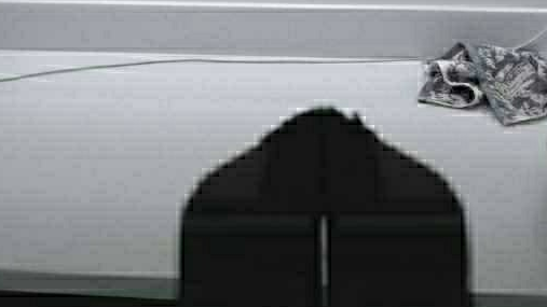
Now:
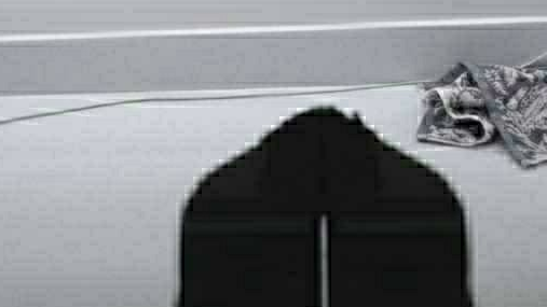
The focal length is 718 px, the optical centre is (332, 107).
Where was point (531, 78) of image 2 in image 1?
[517, 56]
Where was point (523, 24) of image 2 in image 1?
[514, 13]
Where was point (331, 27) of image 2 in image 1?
[352, 6]
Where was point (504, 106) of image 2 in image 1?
[493, 77]
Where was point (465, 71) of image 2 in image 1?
[462, 50]
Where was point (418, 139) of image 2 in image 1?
[418, 100]
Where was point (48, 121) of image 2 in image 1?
[108, 71]
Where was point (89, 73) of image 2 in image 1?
[143, 35]
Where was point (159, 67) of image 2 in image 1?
[203, 32]
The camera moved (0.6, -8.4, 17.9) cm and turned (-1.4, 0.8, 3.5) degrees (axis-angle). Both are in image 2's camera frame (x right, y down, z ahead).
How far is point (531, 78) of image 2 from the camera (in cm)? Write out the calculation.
In image 1: (517, 56)
Lens distortion: small
Without the rotation = (517, 56) rotated by (1.4, -0.8, -3.5) degrees = (503, 28)
Parallax in y = 28 - 78 = -50 px
Pixels from centre = 28 - 107 = -79 px
Depth = (focal length * move down - pixels from centre * move ahead) / parallax = (718 * (-8.4) - (-79) * 17.9) / (-50) = (-6031.2 - (-1414.1)) / (-50) = -4617.1 / (-50) = 92.3 cm
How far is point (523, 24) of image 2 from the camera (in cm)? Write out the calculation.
In image 1: (514, 13)
Lens distortion: small
Without the rotation = (514, 13) rotated by (1.4, -0.8, -3.5) degrees = (497, -15)
Parallax in y = -15 - 24 = -39 px
Pixels from centre = -15 - 107 = -122 px
Depth = (focal length * move down - pixels from centre * move ahead) / parallax = (718 * (-8.4) - (-122) * 17.9) / (-39) = (-6031.2 - (-2183.8)) / (-39) = -3847.4 / (-39) = 98.7 cm
